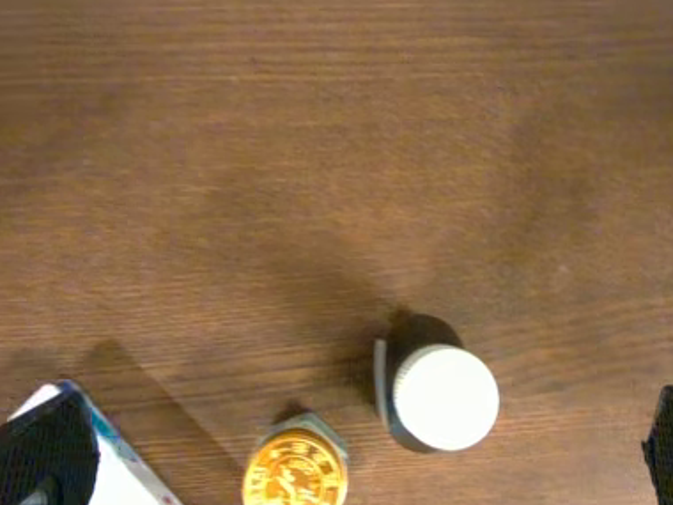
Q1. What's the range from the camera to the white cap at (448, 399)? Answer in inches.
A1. The white cap at (448, 399) sits about 6.8 in away.

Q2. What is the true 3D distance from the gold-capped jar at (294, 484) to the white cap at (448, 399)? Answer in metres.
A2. I'd say 0.085 m.

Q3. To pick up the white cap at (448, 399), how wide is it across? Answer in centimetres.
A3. The white cap at (448, 399): about 3.3 cm.

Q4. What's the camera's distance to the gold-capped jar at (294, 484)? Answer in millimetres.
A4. Roughly 220 mm.

